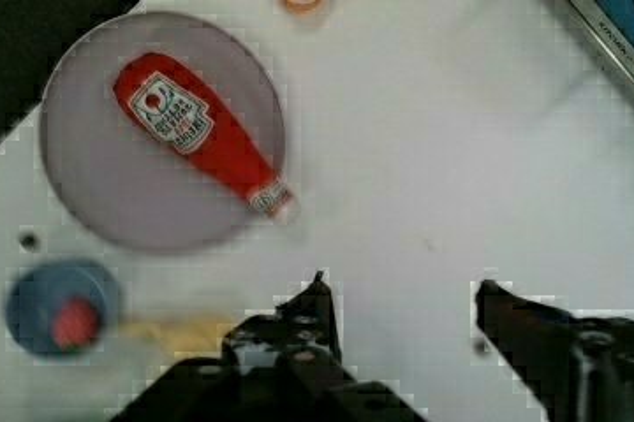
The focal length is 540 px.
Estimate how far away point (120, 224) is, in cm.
56.5
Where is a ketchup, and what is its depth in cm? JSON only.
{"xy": [208, 132], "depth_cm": 53.3}
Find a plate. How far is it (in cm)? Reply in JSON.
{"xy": [97, 192], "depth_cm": 56.2}
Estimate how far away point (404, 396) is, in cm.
57.6
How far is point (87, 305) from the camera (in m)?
0.555
